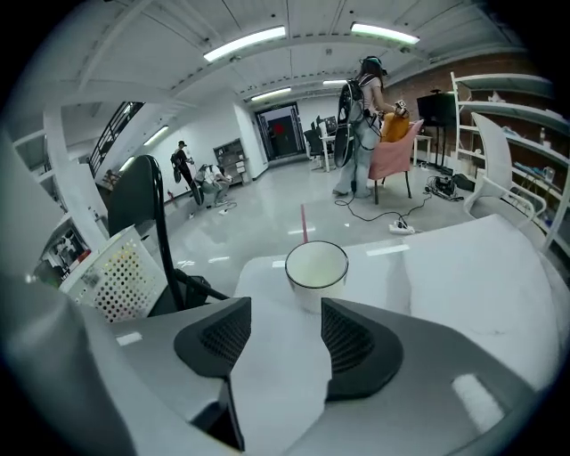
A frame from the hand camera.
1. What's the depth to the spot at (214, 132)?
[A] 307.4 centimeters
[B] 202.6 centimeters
A
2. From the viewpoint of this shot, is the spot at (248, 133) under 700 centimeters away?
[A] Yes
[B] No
A
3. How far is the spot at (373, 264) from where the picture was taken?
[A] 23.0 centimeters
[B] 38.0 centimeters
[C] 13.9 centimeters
A
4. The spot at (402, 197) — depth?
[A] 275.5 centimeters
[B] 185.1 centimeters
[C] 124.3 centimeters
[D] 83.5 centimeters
C
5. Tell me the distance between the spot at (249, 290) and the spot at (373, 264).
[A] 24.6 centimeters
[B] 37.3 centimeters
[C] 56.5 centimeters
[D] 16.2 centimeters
A
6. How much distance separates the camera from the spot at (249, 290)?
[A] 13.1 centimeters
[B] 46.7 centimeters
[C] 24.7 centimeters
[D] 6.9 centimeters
C
